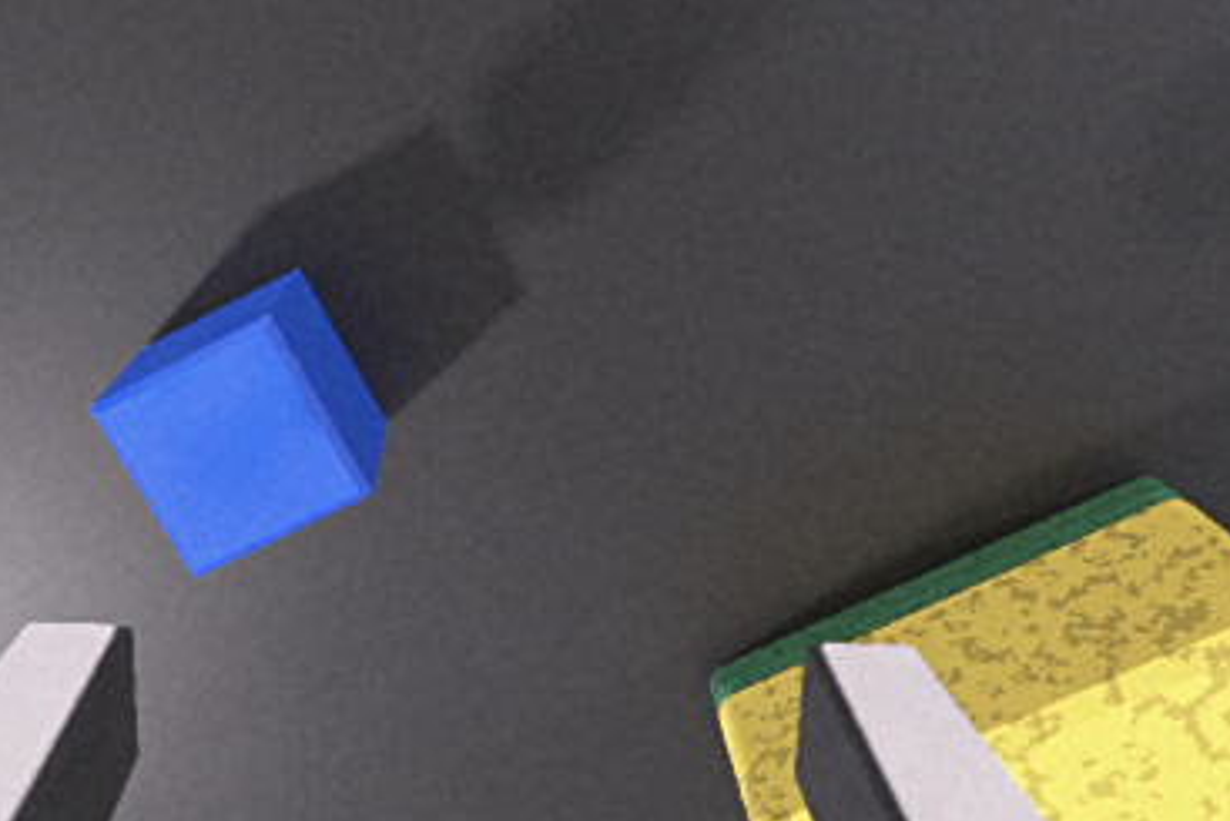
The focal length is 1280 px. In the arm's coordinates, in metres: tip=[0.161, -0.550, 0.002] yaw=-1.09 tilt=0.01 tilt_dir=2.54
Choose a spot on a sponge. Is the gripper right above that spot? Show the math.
Sponge: at (1111, 728)
Spot straight below the gripper: (473, 479)
Gap right in the image ≈ 0.069 m
Gap up in the image ≈ -0.011 m
Image right, in the arm's axes = (cos(yaw), sin(yaw)) = (cos(-1.09), sin(-1.09)) = (0.462, -0.887)
Image up, in the arm's axes = (-sin(yaw), cos(yaw)) = (0.887, 0.462)
Move = gap right * image right + gap up * image up = 0.069 * (0.462, -0.887) + (-0.011) * (0.887, 0.462) = (0.022, -0.066) m
New position = tip + move = (0.161, -0.550) + (0.022, -0.066) = (0.183, -0.616) m
Length of the move = sqrt(0.022^2 + (-0.066)^2) = 0.070 m
Lined up (within 0.02 m)? 0.070 >= 0.02, so no
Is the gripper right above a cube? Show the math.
Cube: at (246, 423)
Spot straight below the gripper: (473, 479)
Gap right in the image ≈ -0.026 m
Gap up in the image ≈ 0.016 m
Image right, in the arm's axes = (cos(yaw), sin(yaw)) = (cos(-1.09), sin(-1.09)) = (0.462, -0.887)
Image up, in the arm's axes = (-sin(yaw), cos(yaw)) = (0.887, 0.462)
Move = gap right * image right + gap up * image up = -0.026 * (0.462, -0.887) + 0.016 * (0.887, 0.462) = (0.002, 0.030) m
New position = tip + move = (0.161, -0.550) + (0.002, 0.030) = (0.163, -0.520) m
Length of the move = sqrt(0.002^2 + 0.030^2) = 0.030 m
Lined up (within 0.02 m)? 0.030 >= 0.02, so no
